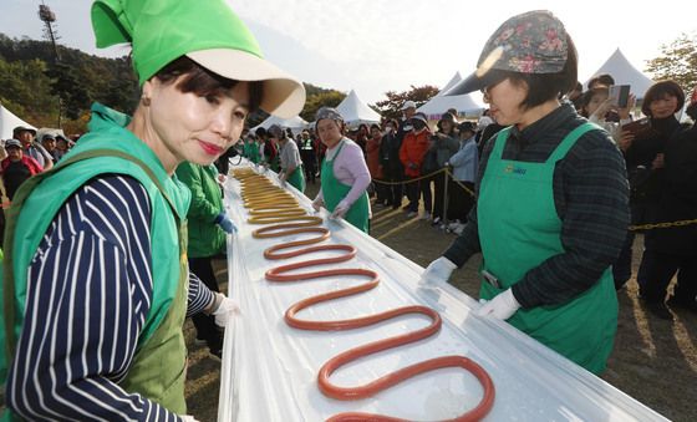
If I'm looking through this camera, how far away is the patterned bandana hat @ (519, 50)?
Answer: 922 mm
